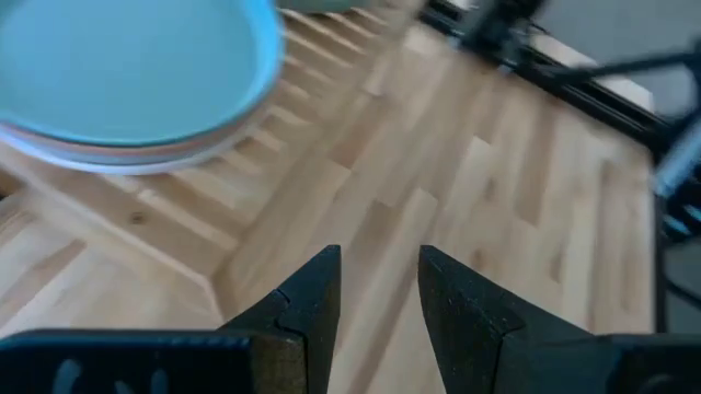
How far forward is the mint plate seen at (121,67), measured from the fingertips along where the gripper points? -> approximately 14.9 cm
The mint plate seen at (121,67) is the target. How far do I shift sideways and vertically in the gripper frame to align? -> left by 16.3 cm, up by 5.9 cm
